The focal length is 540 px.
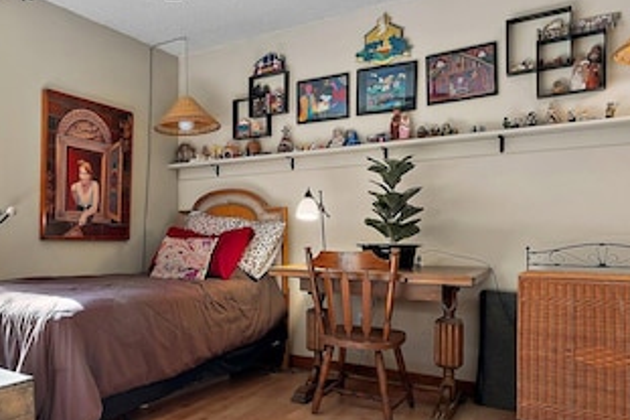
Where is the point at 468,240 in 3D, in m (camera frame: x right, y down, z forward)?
(0.86, 0.19, 3.51)

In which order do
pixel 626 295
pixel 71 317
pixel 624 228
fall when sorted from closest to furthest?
pixel 71 317 < pixel 626 295 < pixel 624 228

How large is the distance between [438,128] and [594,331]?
1422 millimetres

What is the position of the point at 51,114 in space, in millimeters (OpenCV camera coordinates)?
(-1697, -619, 3254)

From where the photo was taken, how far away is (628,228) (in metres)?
3.21

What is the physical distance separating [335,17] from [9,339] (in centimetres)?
296

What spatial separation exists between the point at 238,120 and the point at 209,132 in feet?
0.93

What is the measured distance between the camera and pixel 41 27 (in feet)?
10.6

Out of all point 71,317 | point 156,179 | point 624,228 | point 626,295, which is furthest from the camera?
point 156,179

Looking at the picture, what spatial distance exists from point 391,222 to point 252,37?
1.85 m

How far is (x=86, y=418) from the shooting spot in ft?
6.66

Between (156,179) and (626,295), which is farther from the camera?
(156,179)

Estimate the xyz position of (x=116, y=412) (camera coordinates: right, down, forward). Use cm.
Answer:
(-91, 93, 230)

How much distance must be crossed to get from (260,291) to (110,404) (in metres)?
1.37

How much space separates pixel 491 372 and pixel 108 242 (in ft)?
8.44

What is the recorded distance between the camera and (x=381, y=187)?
12.2 ft

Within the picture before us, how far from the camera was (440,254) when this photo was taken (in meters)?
3.57

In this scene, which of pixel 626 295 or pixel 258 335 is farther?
pixel 258 335

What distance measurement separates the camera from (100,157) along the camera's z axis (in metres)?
3.64

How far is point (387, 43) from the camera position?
374cm

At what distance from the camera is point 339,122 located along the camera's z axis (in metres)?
3.87

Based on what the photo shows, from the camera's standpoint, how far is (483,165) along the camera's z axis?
3507 millimetres

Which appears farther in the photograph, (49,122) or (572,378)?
(49,122)
